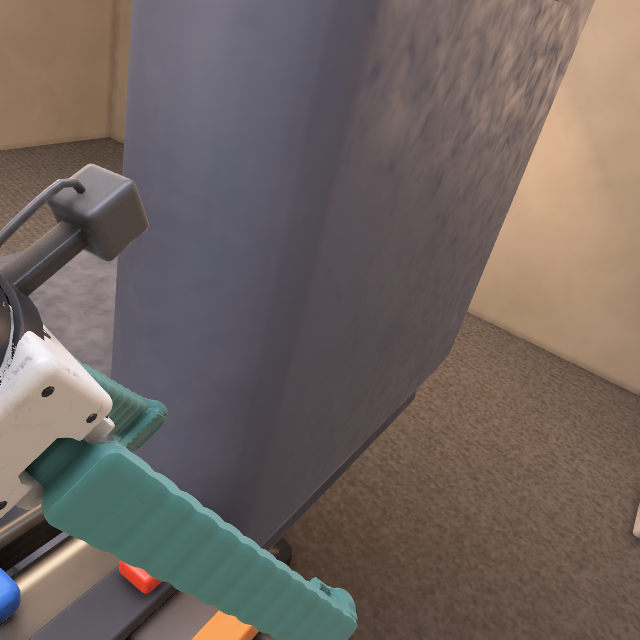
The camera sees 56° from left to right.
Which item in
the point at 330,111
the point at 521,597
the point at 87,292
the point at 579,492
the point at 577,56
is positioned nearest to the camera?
the point at 330,111

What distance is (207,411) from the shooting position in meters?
0.614

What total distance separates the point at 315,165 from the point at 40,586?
1.410 feet

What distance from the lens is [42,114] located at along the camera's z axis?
4204 mm

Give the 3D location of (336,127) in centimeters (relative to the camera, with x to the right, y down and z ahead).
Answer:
(1.4, -15.8, 49.7)

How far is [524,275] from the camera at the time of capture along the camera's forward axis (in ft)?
10.973

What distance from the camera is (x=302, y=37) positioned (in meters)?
0.436

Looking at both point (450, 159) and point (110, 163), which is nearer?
point (450, 159)

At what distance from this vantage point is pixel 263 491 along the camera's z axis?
0.745 meters

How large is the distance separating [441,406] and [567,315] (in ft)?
3.446

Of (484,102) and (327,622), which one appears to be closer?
(327,622)

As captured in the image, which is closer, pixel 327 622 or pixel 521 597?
pixel 327 622

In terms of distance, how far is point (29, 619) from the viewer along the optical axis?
495 mm

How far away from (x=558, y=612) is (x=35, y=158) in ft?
13.106

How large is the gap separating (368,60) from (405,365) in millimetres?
663

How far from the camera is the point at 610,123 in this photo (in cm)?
287.4

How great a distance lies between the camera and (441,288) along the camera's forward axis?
3.374 ft

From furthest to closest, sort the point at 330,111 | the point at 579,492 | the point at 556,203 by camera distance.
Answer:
1. the point at 556,203
2. the point at 579,492
3. the point at 330,111

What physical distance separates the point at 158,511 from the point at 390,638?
1740mm

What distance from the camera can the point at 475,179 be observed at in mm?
895

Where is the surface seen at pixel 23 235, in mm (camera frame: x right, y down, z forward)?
(-1567, -446, 3193)

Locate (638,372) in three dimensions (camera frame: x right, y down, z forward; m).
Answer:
(1.680, 0.277, 3.188)

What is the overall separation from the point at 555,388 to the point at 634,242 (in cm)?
82.0
